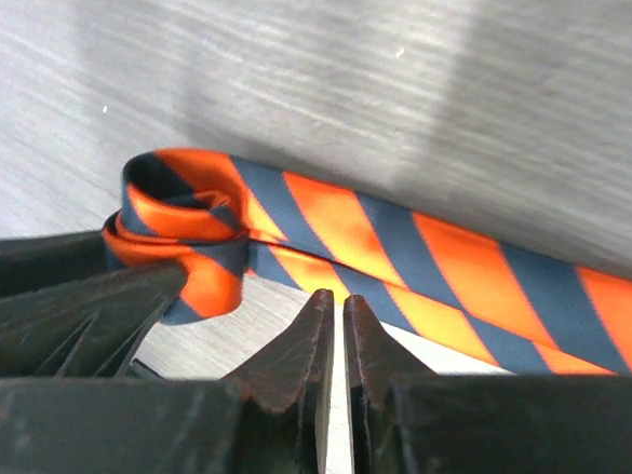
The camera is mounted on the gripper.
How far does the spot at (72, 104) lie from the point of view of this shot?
About 262 mm
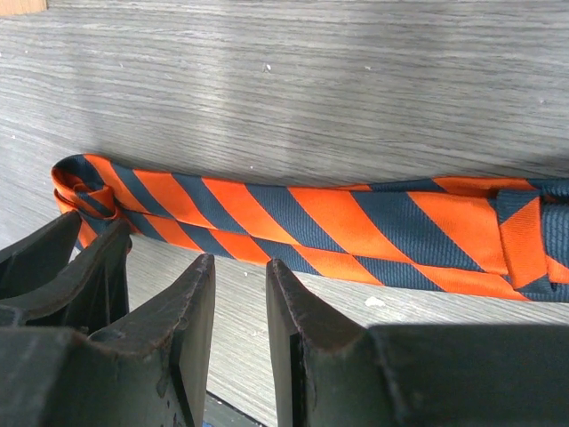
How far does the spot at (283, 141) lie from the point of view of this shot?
About 187 mm
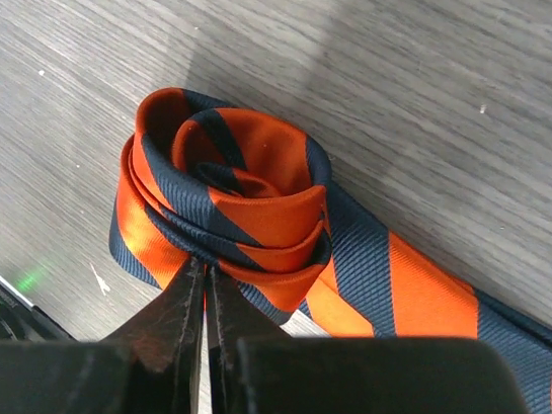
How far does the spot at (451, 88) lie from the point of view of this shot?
About 114 mm
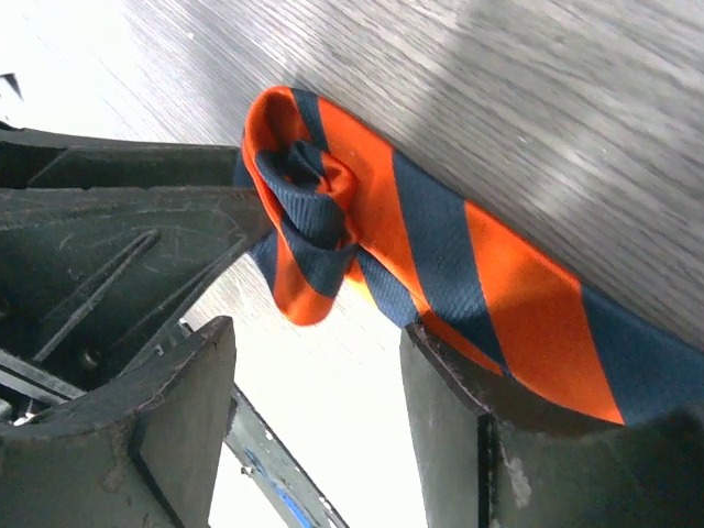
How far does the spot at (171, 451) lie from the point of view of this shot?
About 85 mm
